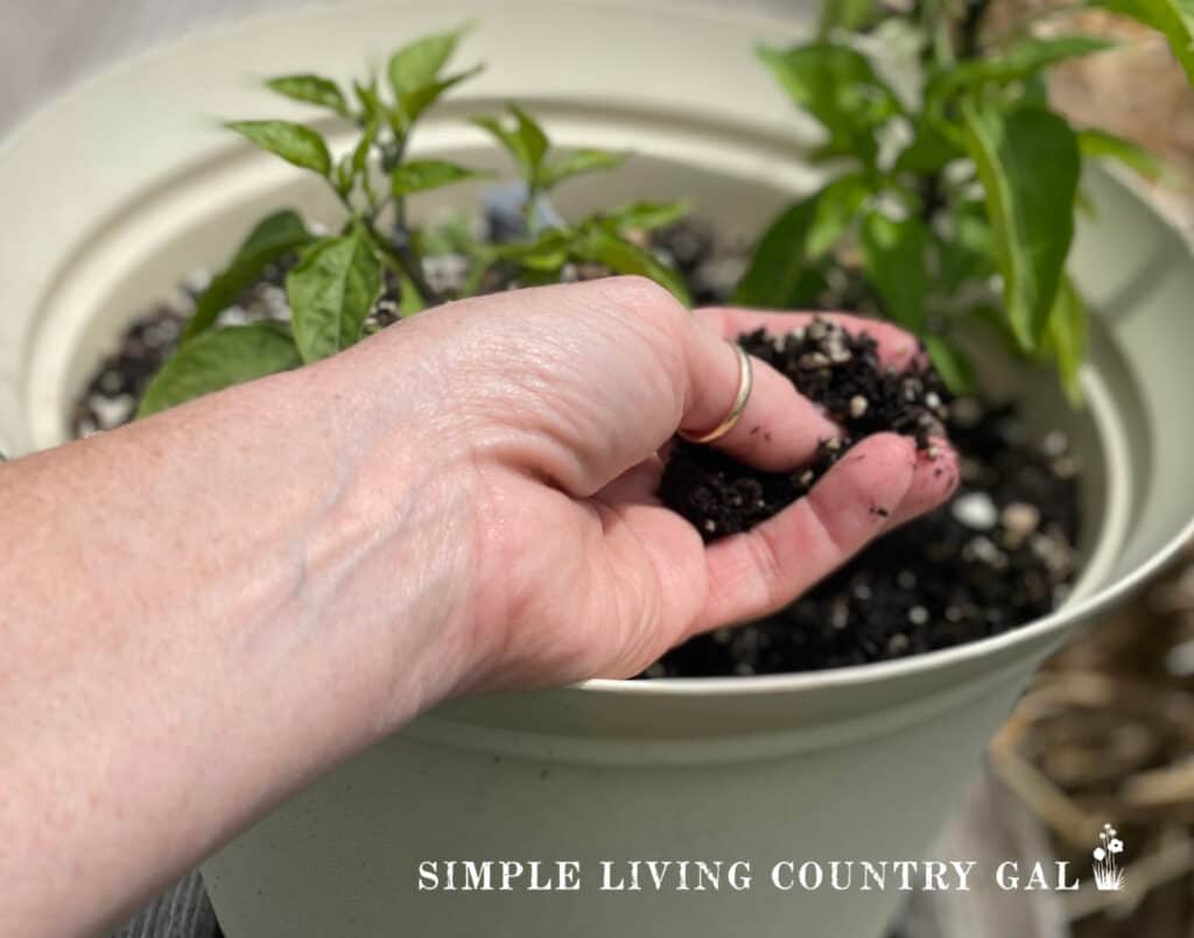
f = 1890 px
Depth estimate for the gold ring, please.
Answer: about 37.6 centimeters
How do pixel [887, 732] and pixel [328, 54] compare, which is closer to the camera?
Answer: pixel [887, 732]
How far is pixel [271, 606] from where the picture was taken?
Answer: about 30.9 centimeters
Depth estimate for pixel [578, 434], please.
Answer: about 34.6 centimeters
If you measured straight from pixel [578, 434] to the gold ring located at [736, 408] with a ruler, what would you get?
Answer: about 4.3 centimeters
